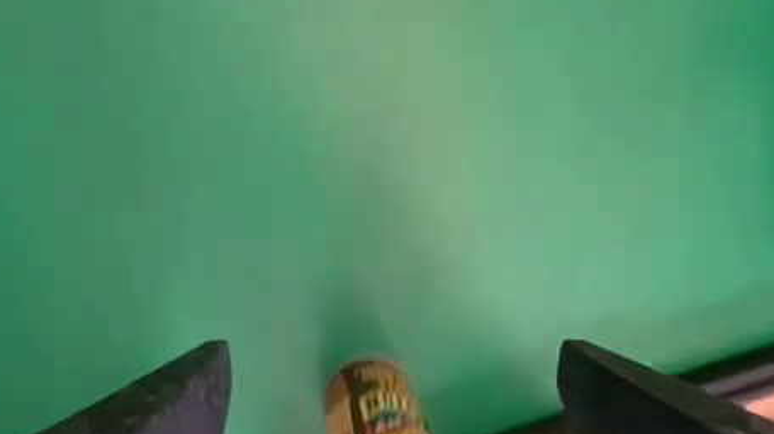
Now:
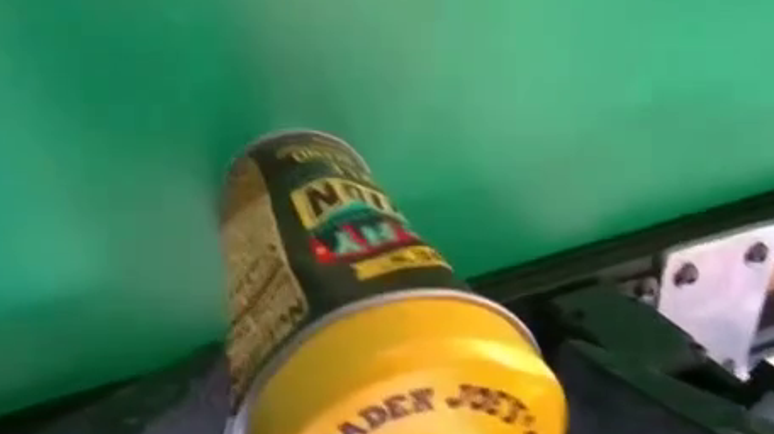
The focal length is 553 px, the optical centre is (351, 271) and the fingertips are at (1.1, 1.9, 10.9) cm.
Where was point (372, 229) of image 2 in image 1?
[392, 420]
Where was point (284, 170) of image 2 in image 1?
[356, 384]
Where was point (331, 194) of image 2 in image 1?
[376, 399]
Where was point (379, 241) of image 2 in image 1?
[392, 426]
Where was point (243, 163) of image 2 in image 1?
[337, 377]
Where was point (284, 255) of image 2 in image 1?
[353, 433]
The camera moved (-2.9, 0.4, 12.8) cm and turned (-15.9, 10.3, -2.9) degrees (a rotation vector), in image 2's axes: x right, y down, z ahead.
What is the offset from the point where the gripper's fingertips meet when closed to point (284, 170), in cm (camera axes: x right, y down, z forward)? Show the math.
Same point in image 1: (356, 384)
Lens distortion: small
Without the rotation = (356, 384) rotated by (15.9, -10.3, 2.9) degrees = (254, 227)
Parallax in y = 227 − 170 = 57 px
Pixels from centre = 227 − 271 = -44 px
Depth = (focal length × move down − pixels from centre × move ahead) ÷ parallax = (553 × 0.4 − (-44) × 12.8) ÷ 57 = (221.2 − (-563.2)) ÷ 57 = 784.4 ÷ 57 = 13.8 cm
Right of the camera = (x − centre x) × depth ÷ focal length = (284 − 351) × 13.8 ÷ 553 = -1.7 cm
Down from the camera = (y − centre y) × depth ÷ focal length = (170 − 271) × 13.8 ÷ 553 = -2.5 cm
From the fingertips = (right, down, depth) − fingertips = (-1.7, -2.5, 13.8) − (1.1, 1.9, 10.9) = (-2.8, -4.4, 2.9) cm
Between the fingers? no
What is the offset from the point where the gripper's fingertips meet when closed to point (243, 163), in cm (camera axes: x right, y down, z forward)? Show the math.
Same point in image 1: (337, 377)
Lens distortion: small
Without the rotation = (337, 377) rotated by (15.9, -10.3, 2.9) degrees = (235, 219)
Parallax in y = 219 − 163 = 56 px
Pixels from centre = 219 − 271 = -52 px
Depth = (focal length × move down − pixels from centre × move ahead) ÷ parallax = (553 × 0.4 − (-52) × 12.8) ÷ 56 = (221.2 − (-665.6)) ÷ 56 = 886.8 ÷ 56 = 15.8 cm
Right of the camera = (x − centre x) × depth ÷ focal length = (243 − 351) × 15.8 ÷ 553 = -3.1 cm
Down from the camera = (y − centre y) × depth ÷ focal length = (163 − 271) × 15.8 ÷ 553 = -3.1 cm
From the fingertips = (right, down, depth) − fingertips = (-3.1, -3.1, 15.8) − (1.1, 1.9, 10.9) = (-4.2, -5.0, 4.9) cm
Between the fingers? no
